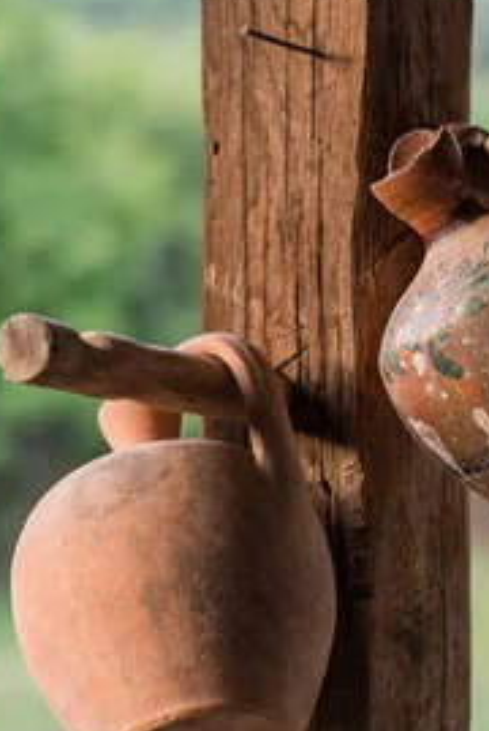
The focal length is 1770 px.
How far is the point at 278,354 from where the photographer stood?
1056 mm

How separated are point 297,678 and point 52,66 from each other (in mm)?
9035

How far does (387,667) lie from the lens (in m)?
1.03

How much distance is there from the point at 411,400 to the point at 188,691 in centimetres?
20

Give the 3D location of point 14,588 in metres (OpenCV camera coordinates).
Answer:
(-0.13, 0.12, 0.98)

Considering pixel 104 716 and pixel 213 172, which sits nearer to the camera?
pixel 104 716

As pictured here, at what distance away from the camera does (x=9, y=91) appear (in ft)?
31.4

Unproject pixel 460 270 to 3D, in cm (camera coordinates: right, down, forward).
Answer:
(12, -5, 96)

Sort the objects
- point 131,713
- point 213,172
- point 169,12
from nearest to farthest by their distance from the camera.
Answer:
1. point 131,713
2. point 213,172
3. point 169,12

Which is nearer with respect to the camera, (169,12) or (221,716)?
(221,716)

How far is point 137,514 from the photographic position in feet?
3.06

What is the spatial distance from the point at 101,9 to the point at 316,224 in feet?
32.8

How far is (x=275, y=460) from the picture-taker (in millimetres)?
980

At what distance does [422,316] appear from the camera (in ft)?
3.15

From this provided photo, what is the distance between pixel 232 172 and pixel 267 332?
104mm

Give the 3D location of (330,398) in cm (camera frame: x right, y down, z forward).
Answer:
(5, 2, 104)

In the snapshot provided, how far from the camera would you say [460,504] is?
1093mm

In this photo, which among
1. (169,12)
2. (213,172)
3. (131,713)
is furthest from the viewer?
(169,12)

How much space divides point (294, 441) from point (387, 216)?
0.15m

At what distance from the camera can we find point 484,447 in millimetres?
950

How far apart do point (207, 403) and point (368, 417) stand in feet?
0.35

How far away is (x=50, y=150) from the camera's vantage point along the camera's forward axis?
9.56 meters

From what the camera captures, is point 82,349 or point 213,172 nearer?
point 82,349
